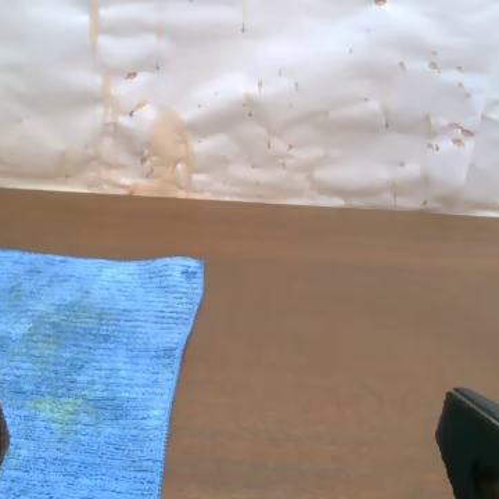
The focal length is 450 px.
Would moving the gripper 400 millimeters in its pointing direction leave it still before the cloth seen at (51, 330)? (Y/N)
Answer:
N
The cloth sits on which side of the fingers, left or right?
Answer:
left
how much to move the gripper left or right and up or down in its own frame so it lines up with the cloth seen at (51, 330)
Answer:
148 millimeters to the left / 152 millimeters down
